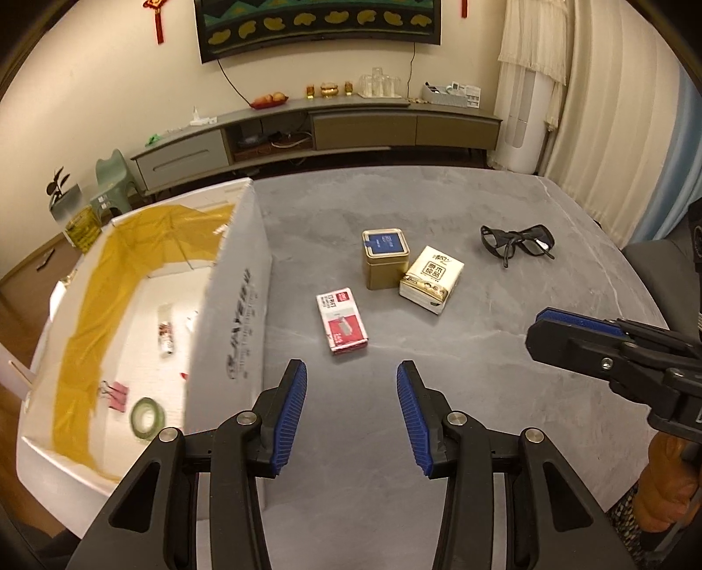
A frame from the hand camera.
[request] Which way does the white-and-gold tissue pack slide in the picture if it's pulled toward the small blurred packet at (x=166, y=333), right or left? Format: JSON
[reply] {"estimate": "left"}
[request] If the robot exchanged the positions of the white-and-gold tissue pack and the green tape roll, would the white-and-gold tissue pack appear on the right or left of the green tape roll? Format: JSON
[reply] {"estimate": "left"}
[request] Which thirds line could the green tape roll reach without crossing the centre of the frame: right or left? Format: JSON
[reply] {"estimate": "left"}
